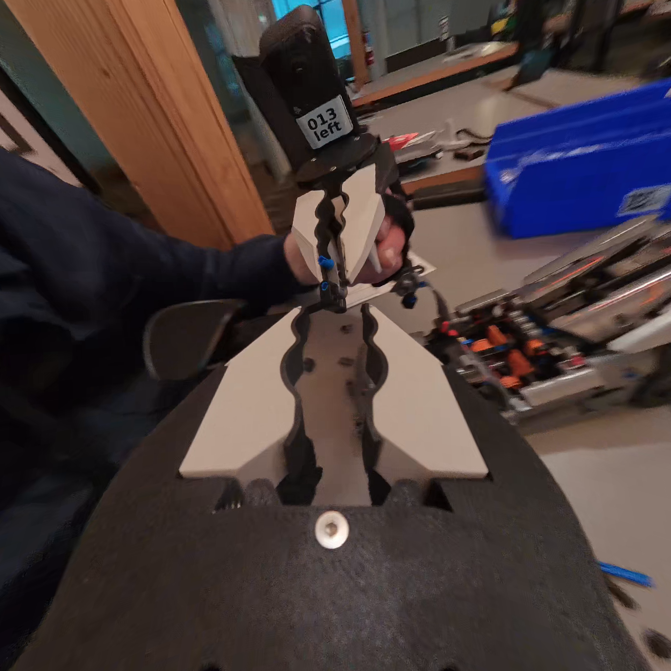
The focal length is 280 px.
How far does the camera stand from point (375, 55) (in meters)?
4.88

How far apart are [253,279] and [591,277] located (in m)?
0.37

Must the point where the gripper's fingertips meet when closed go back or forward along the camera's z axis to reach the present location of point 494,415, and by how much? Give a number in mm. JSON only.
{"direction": "back", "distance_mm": 76}

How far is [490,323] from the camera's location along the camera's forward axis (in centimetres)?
27.5

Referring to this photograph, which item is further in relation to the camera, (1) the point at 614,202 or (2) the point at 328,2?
(2) the point at 328,2

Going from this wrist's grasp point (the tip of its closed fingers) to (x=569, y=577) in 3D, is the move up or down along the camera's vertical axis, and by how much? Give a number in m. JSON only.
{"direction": "down", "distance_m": 0.056}

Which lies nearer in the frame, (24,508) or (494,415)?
(494,415)

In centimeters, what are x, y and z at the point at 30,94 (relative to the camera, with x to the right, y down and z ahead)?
(-211.8, -167.6, 195.6)

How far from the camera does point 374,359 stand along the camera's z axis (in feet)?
0.34

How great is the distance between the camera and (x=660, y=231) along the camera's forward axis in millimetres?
206

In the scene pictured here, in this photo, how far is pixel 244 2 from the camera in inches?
140.80

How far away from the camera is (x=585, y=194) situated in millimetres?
346

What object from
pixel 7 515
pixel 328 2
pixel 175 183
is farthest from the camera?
pixel 328 2

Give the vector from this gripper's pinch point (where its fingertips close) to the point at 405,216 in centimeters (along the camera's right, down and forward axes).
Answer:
(5.4, -7.8, 6.7)

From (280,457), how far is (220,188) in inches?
25.15

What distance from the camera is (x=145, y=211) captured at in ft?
6.33

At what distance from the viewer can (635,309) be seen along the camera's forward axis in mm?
189

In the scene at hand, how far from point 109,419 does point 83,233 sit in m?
0.18

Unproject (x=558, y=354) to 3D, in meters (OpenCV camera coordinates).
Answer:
(0.165, 0.014, 0.208)

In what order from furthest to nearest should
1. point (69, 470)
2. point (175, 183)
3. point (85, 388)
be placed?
point (175, 183), point (85, 388), point (69, 470)

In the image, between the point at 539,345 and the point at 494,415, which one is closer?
the point at 494,415

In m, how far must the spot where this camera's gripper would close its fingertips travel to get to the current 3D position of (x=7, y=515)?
0.28

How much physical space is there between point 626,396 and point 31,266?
482mm

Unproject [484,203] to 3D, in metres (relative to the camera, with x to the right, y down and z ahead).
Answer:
(0.265, -0.236, 0.502)

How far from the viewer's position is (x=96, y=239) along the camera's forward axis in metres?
0.28

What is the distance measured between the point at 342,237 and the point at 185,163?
1.717ft

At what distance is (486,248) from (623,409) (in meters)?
0.26
